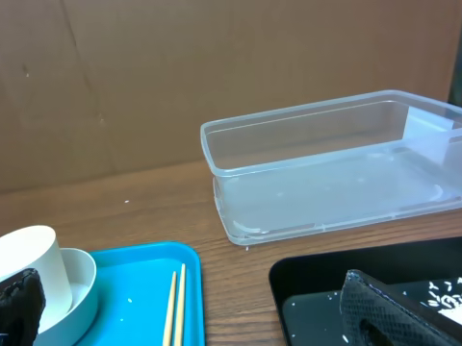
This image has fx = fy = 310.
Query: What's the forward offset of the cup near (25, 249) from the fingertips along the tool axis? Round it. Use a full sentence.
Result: The remaining forward travel before the fingers are even with the cup near (25, 249) is 0.16m.
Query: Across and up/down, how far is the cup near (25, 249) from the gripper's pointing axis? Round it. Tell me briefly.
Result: Shift 0.16m to the left and 0.12m down.
